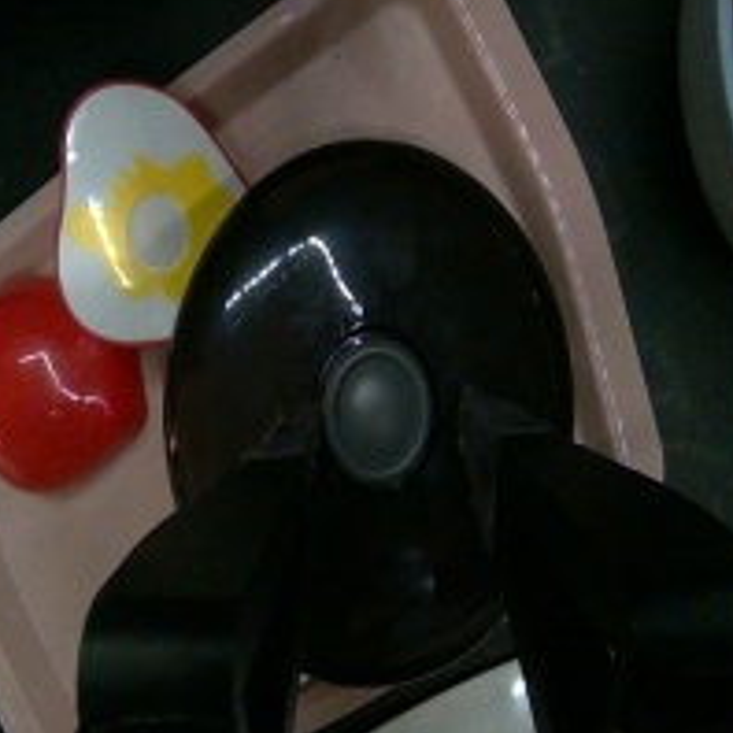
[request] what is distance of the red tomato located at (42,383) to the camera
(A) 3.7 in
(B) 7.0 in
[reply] B
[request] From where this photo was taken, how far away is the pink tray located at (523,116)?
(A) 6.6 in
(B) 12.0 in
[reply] A
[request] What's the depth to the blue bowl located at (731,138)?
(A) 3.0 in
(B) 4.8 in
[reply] B
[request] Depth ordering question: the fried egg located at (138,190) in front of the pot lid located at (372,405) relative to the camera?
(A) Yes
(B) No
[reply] B
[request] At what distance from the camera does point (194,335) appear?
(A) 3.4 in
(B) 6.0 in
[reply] B
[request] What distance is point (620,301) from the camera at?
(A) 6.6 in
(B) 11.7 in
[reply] A
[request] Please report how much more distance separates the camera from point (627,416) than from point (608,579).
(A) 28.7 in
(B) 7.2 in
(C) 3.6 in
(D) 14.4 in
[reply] C
